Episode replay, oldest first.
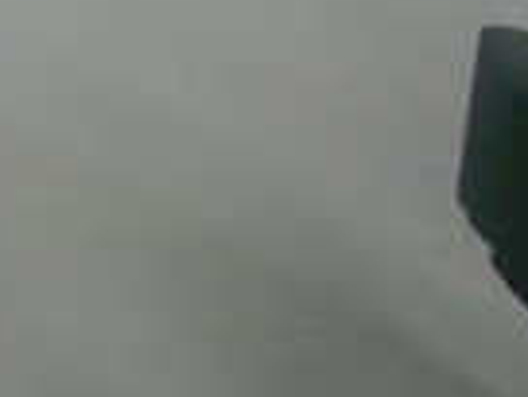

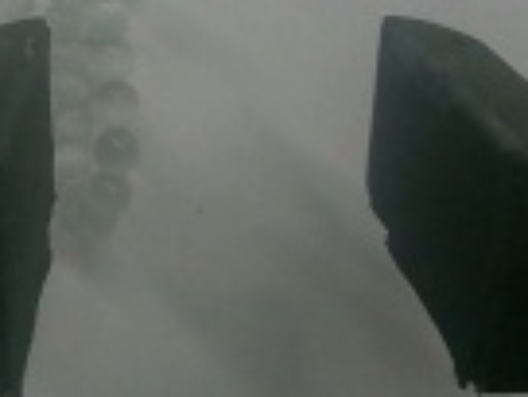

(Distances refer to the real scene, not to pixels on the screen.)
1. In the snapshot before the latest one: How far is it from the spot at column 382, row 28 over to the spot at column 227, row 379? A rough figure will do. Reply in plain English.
Around 7 centimetres, point to point.
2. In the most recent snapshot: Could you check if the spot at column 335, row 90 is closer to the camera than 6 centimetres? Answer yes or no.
No.
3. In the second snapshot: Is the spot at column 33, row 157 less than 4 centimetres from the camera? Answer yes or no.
No.
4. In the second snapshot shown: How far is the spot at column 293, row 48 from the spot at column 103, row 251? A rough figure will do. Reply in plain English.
approx 4 centimetres
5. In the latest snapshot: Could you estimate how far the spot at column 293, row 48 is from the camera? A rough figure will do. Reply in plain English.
It's 13 centimetres away.
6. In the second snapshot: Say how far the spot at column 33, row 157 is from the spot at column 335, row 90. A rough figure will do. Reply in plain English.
~6 centimetres
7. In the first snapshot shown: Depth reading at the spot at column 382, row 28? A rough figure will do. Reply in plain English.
Around 15 centimetres.
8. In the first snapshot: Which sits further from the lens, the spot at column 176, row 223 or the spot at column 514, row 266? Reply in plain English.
The spot at column 176, row 223 is farther.
